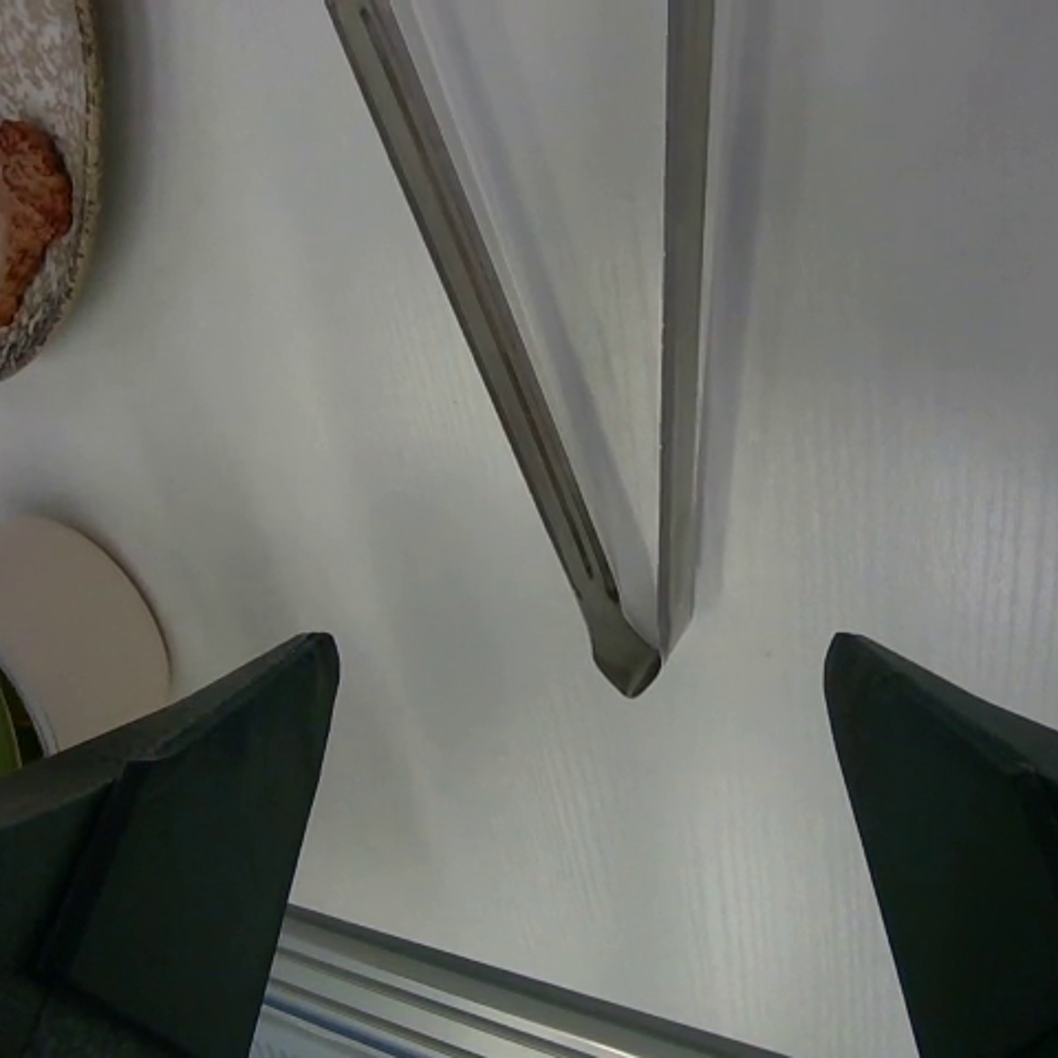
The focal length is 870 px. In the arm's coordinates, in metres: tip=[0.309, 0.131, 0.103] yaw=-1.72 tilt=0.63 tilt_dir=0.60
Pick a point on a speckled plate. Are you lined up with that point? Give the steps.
Speckled plate: at (23, 56)
Where the gripper would land if it went straight down: (740, 481)
Gap right in the picture ≈ -0.227 m
Gap up in the picture ≈ 0.109 m
Picture right, in the arm's axes = (cos(yaw), sin(yaw)) = (cos(-1.72), sin(-1.72)) = (-0.149, -0.989)
Picture up, in the arm's axes = (-sin(yaw), cos(yaw)) = (0.989, -0.149)
Move = gap right × picture right + gap up × picture up = -0.227 × (-0.149, -0.989) + 0.109 × (0.989, -0.149) = (0.142, 0.208) m
Goal = tip + move = (0.309, 0.131) + (0.142, 0.208) = (0.451, 0.339) m
Length of the move = √(0.142² + 0.208²) = 0.252 m
Lined up (within 0.02 m)? 0.252 ≥ 0.02, so no
